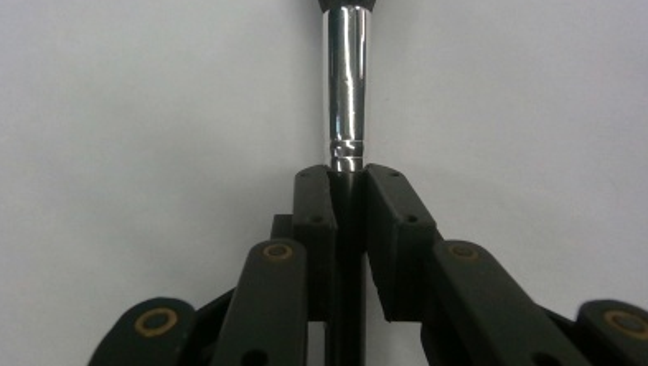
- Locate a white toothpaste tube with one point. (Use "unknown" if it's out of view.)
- unknown
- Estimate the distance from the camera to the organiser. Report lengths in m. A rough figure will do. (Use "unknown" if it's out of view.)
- unknown
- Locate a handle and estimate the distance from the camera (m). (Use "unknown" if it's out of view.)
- (348, 183), 0.09m
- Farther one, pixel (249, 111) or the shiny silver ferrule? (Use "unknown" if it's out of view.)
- Pixel (249, 111).
